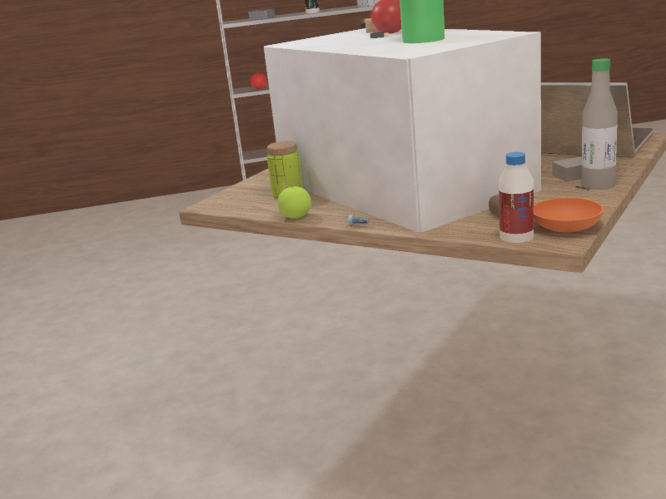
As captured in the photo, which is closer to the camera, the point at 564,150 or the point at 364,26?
the point at 564,150

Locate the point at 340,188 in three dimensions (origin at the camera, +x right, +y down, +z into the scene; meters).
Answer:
(0.014, -0.118, 1.481)

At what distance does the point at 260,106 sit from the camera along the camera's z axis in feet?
12.869

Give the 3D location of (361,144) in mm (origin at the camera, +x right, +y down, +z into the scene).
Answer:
(51, -188, 1375)

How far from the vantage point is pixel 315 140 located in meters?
1.505

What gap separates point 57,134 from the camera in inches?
148.76

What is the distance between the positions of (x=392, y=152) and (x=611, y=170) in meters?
0.421

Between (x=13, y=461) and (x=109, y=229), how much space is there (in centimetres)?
176.4

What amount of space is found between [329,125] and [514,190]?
1.353 ft

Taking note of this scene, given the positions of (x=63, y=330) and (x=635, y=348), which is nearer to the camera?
(x=635, y=348)

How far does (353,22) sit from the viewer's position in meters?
3.868

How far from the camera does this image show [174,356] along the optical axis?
91.94 inches

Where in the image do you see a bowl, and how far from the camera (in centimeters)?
[567,213], 129.3 centimeters

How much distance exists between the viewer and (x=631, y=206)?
3.132 metres

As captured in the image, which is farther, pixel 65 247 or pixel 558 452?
pixel 65 247

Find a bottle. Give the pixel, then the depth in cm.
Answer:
(599,131), 137.6 cm

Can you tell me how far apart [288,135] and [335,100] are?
0.701ft

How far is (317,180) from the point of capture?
60.84 inches

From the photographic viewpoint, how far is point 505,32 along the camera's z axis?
54.90 inches
